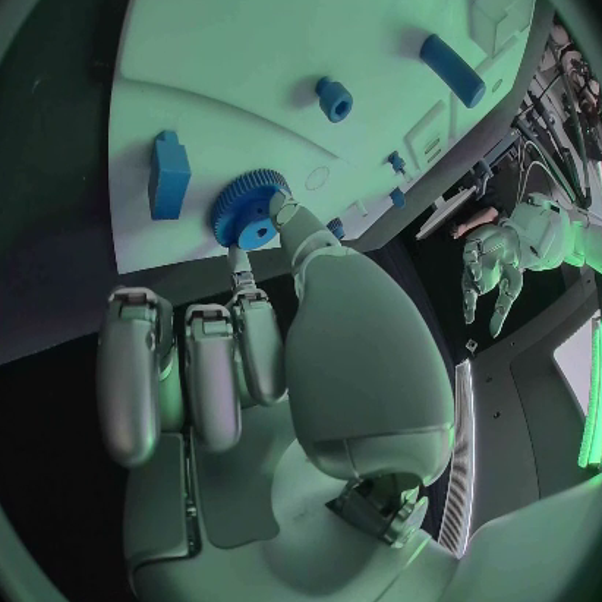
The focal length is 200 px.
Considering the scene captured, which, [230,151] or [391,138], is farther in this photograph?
[391,138]

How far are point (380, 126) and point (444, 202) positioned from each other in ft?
5.34

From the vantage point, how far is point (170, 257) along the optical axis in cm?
12.4

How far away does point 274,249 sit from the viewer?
0.24 m

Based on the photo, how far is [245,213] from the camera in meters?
0.11

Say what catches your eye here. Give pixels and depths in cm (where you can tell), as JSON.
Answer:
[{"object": "gear", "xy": [248, 211], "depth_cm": 11.3}, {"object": "board", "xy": [238, 22]}, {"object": "blue block", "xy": [167, 176], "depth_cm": 5.4}]

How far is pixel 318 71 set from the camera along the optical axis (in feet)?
0.19

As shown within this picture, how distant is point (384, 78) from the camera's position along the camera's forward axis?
7.4cm

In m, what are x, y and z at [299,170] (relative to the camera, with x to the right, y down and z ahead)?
(0.000, -0.075, 0.129)

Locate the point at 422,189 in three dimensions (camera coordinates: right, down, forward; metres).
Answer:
(0.266, -0.188, 0.353)

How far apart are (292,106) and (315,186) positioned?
0.295 feet

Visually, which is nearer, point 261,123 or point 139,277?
point 261,123

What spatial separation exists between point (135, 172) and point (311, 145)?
0.10 meters

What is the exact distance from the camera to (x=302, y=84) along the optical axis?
0.06 metres

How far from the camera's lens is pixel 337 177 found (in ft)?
0.53

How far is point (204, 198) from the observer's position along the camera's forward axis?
0.10 m

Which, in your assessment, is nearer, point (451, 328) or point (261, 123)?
point (261, 123)

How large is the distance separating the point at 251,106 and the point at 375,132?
10.7 centimetres
